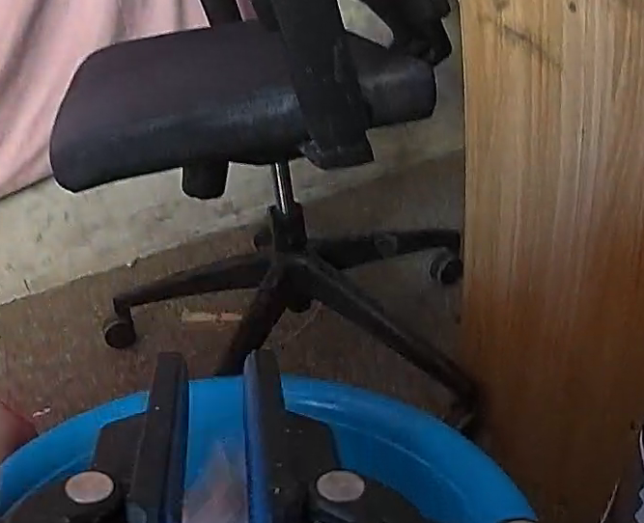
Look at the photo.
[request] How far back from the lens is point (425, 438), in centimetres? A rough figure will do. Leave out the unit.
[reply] 26
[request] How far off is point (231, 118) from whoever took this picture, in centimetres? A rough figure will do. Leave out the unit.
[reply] 53
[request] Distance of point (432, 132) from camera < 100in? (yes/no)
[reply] yes
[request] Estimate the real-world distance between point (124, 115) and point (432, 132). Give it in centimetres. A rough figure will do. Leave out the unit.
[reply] 103
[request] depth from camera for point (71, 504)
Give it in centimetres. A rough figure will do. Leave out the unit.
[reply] 7
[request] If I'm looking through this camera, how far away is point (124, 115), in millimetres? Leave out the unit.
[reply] 554
